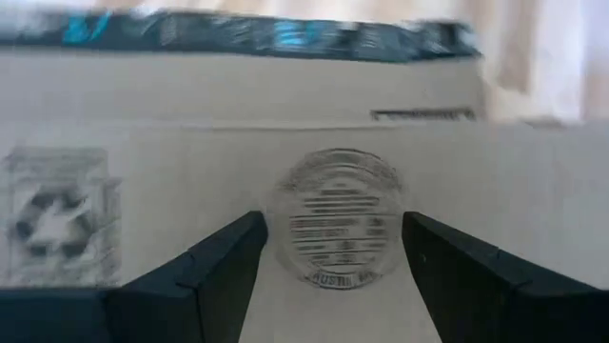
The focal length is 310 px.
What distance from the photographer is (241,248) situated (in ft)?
0.265

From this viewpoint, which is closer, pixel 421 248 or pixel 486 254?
pixel 486 254

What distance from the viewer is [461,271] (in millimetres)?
74

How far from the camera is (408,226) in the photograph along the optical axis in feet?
0.333

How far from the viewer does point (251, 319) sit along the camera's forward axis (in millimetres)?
111

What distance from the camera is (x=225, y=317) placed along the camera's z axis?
72mm

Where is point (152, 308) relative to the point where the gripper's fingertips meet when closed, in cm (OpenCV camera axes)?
(-3.2, 0.0, -6.7)

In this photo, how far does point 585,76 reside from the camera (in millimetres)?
250

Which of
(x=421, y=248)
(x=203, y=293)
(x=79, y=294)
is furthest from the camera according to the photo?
(x=421, y=248)

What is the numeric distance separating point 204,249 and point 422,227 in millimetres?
62

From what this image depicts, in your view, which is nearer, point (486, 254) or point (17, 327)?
point (17, 327)

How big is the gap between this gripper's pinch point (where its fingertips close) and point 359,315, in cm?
3.3

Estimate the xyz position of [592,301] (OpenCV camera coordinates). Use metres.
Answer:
(0.041, 0.018, 0.044)

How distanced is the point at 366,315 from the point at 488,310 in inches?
2.12

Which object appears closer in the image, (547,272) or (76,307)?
(76,307)

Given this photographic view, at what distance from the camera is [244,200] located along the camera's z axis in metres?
0.115

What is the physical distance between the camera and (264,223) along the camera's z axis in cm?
10.7

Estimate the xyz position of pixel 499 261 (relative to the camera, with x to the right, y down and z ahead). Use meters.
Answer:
(0.043, 0.020, 0.069)

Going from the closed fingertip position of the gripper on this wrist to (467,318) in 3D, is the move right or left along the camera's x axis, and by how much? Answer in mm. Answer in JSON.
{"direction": "right", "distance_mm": 28}

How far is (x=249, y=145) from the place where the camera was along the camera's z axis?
11.8 centimetres

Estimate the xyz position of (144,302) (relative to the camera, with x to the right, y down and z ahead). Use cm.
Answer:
(-2.2, 1.7, 4.1)

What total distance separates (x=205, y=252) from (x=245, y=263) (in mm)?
17

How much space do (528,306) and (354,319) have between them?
67 mm

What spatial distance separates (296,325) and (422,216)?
5.8cm

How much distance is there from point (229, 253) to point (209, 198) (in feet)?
0.149

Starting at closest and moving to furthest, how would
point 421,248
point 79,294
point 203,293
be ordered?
point 79,294 < point 203,293 < point 421,248
